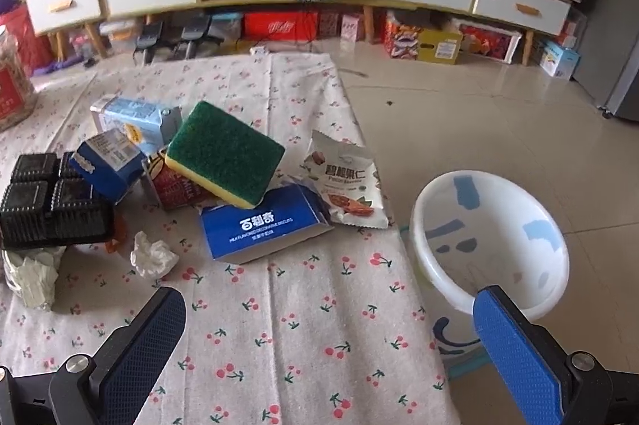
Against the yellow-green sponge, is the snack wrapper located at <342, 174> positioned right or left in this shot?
Right.
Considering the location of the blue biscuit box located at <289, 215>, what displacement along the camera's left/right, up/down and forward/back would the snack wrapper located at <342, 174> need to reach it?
4.6 cm left; 3.6 cm down; 6.1 cm back.
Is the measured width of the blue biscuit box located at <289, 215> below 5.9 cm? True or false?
True.
